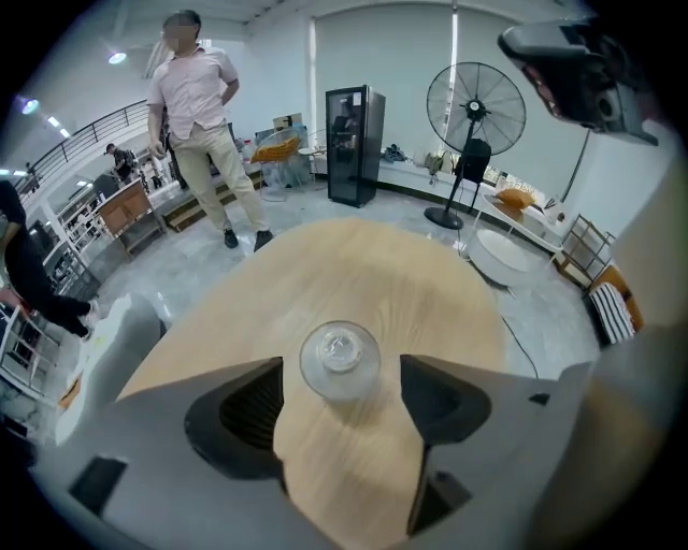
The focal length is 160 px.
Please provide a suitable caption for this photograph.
A robotic gripper is positioned around a clear object on a wooden table in a bright indoor space.
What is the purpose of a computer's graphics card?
A graphics card processes and renders images for output to a display.
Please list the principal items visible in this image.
Gripper, clear object, wooden table, standing fan, black glass-door cabinet, people, chairs
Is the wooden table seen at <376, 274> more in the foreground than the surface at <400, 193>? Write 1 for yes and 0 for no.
1
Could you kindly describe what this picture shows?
The picture shows a wide-angle view of a gripper over a light wooden table holding a clear object, with people, a large standing fan and a black glass-door cabinet in the room beyond.
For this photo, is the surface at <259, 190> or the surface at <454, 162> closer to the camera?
The surface at <454, 162>
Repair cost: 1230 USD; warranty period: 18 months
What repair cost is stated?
The stated repair cost is 1230 USD.
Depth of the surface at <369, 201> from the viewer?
1.74 m
